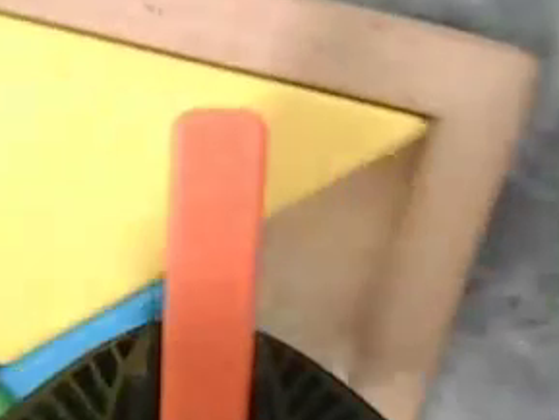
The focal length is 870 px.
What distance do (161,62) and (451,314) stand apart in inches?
2.05

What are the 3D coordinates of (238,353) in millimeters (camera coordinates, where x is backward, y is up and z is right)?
(-103, -17, -5)

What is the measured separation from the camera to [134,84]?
0.11m

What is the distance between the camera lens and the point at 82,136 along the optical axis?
11.0 cm

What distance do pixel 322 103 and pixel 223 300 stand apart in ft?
0.09

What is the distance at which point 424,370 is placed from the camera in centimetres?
12.3

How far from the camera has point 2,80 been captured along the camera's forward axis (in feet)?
0.35

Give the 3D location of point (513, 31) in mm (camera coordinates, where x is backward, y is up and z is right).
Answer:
(-114, 23, 30)

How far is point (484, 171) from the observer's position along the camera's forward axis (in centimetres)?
11.3

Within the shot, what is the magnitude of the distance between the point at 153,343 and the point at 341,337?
27mm

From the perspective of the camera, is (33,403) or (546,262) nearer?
(33,403)

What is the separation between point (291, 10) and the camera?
4.11 inches

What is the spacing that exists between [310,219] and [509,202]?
0.092ft

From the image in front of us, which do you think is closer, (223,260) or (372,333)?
(223,260)

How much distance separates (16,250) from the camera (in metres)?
0.12

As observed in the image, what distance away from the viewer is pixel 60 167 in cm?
11.1

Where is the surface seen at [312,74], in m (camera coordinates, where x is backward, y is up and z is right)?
(-0.107, 0.017, 0.004)

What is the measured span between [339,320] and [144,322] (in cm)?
2.8

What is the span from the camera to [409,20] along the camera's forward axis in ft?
0.35

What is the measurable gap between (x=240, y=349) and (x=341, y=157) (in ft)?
0.09
